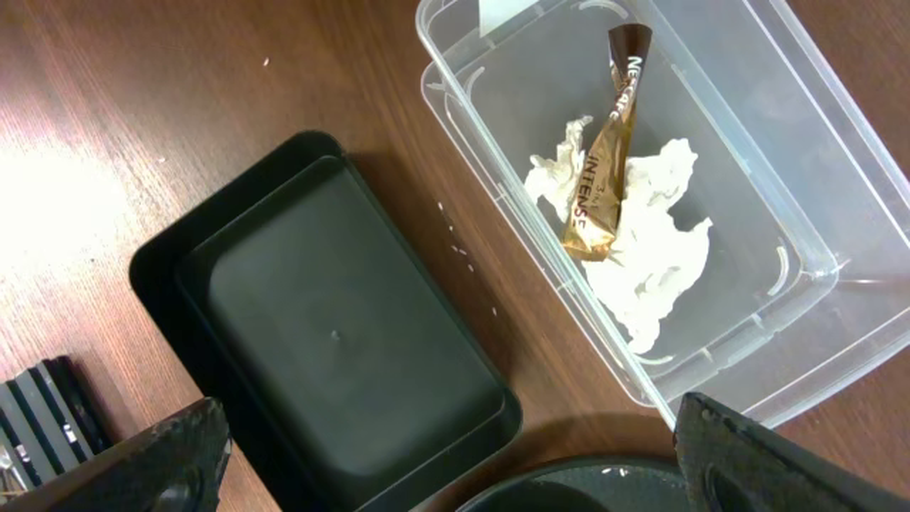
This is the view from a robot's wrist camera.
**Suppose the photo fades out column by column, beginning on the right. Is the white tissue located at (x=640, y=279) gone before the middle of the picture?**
yes

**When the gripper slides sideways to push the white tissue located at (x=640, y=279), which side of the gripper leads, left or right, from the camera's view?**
right

